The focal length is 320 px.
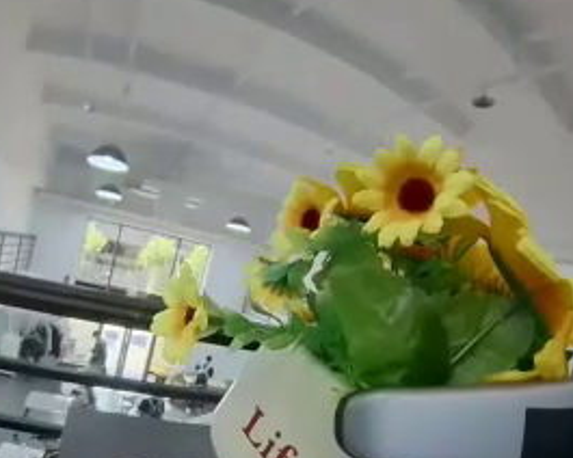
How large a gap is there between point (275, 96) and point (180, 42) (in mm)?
1493

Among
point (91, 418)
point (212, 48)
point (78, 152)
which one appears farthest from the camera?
point (78, 152)

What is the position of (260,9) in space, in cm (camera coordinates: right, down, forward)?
(-10.7, -219.5, 321.6)

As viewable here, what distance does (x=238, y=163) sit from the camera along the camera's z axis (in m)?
6.318

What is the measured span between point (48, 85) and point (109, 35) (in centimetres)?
148.5

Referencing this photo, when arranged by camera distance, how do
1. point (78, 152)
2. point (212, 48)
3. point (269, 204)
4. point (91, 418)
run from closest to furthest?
point (91, 418) → point (212, 48) → point (78, 152) → point (269, 204)

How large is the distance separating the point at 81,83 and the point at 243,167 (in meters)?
3.279

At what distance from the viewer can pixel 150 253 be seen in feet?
21.420

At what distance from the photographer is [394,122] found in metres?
4.891

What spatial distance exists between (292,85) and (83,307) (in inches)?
173.22

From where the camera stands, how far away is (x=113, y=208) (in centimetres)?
633.2

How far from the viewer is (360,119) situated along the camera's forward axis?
16.562 feet

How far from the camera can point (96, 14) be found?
3085mm

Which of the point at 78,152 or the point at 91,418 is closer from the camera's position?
the point at 91,418

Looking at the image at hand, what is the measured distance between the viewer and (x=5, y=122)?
11.045 ft

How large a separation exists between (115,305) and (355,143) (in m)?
5.447

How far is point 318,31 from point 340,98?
119.5cm

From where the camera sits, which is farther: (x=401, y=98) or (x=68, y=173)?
(x=68, y=173)

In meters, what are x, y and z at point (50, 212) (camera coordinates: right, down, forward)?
(-4.669, -0.558, 5.600)

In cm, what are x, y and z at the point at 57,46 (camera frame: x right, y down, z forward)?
(-266.4, -258.9, 345.6)

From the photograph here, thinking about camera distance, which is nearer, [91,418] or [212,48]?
[91,418]

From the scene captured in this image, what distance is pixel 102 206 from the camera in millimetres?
6210

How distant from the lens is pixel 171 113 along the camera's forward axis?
16.197ft
